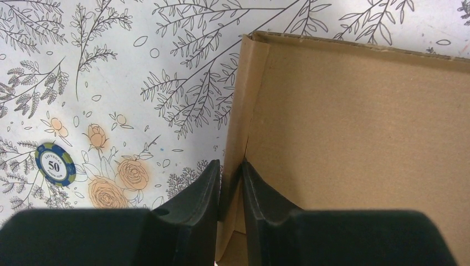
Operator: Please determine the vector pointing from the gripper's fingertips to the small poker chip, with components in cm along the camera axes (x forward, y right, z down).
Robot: (5.0, -15.0, 0.7)
